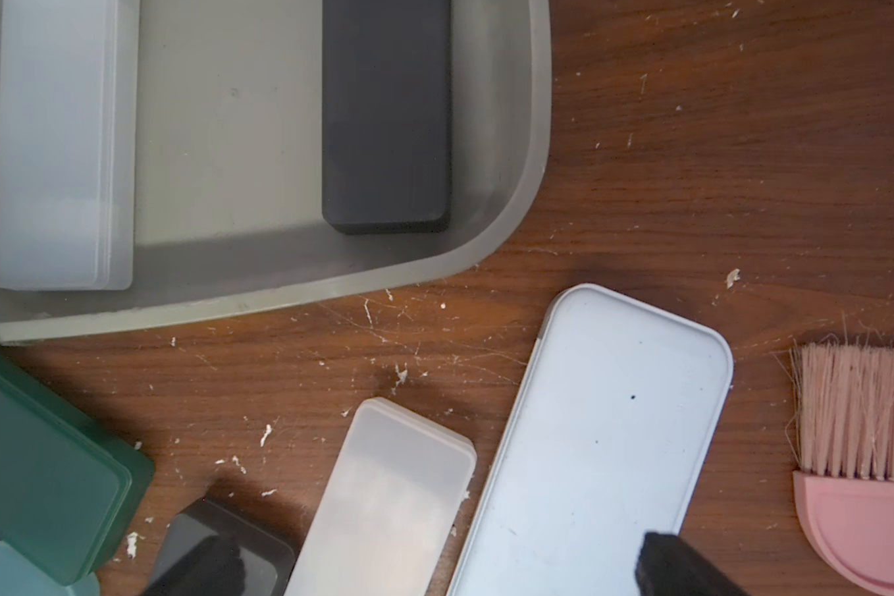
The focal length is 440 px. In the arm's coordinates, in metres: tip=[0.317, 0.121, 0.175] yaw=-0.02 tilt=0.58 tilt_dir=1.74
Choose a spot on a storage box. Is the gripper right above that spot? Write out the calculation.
Storage box: at (237, 249)
Going straight down, the gripper lands at: (450, 446)
Gap right in the image ≈ -0.130 m
Gap up in the image ≈ 0.103 m
Image right, in the arm's axes = (cos(yaw), sin(yaw)) = (cos(-0.02), sin(-0.02)) = (1.000, -0.020)
Image up, in the arm's axes = (-sin(yaw), cos(yaw)) = (0.020, 1.000)
Move = gap right × image right + gap up × image up = -0.130 × (1.000, -0.020) + 0.103 × (0.020, 1.000) = (-0.128, 0.106) m
Target = tip + move = (0.317, 0.121) + (-0.128, 0.106) = (0.189, 0.227) m
Length of the move = √((-0.128)² + 0.106²) = 0.166 m
Lined up (within 0.02 m)? 0.166 ≥ 0.02, so no
